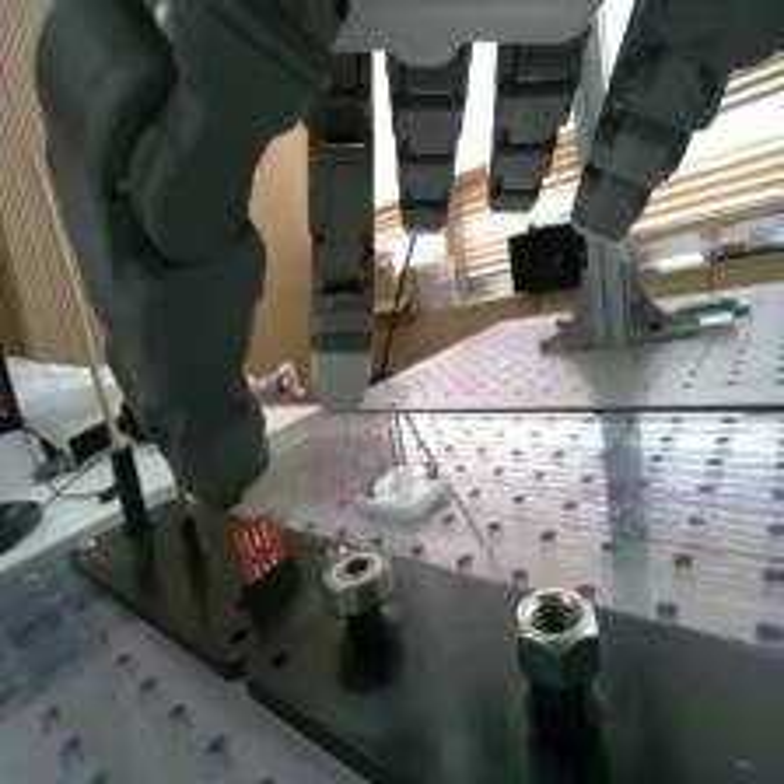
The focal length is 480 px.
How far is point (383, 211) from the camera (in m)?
3.43
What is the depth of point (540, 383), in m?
0.41
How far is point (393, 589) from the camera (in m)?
0.18
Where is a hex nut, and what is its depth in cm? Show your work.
Location: (561, 656)
Opposite edges: (519, 640), (596, 640)
Size in the image = 596 - 519 = 77 px
Physical size ~ 1.7 cm
Depth = focal length * physical size / size in the image = 480 * 1.7 / 77 = 10.6 cm
